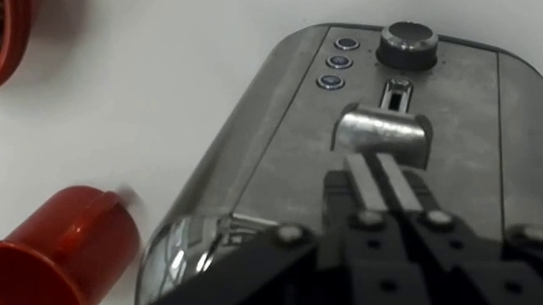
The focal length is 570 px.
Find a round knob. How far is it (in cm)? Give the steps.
Position in the image: (408, 39)
Opposite edges: (379, 43), (436, 48)
Size in the image = sqrt((436 - 379)^2 + (48 - 43)^2) = 57 px
Physical size: about 2.5 cm
Depth = focal length * physical size / size in the image = 570 * 2.5 / 57 = 25.0 cm
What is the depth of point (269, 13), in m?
0.337
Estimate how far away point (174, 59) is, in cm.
37.3
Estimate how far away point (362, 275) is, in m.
0.101
